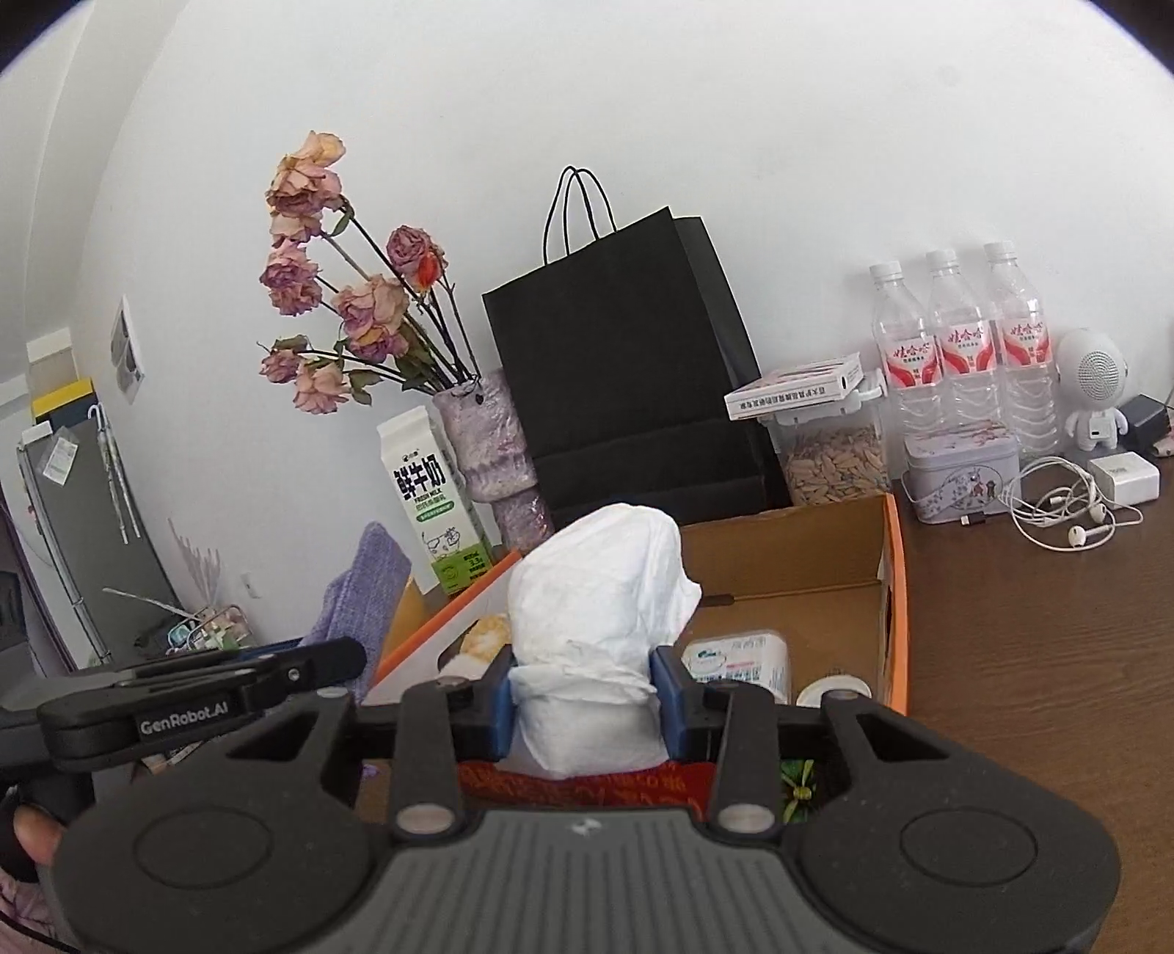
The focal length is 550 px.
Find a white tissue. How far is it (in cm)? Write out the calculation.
Location: (605, 594)
Edges: (512, 638), (666, 644)
Span in pixels = sqrt((666 - 512)^2 + (644 - 638)^2) = 154 px
True span ≈ 3.9 cm
Distance = focal length * true span / span in pixels = 550 * 3.9 / 154 = 13.9 cm
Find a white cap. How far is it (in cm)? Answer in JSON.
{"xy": [939, 260], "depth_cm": 39.5}
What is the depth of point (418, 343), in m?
0.584
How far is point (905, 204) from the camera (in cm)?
40.7
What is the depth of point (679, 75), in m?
0.443
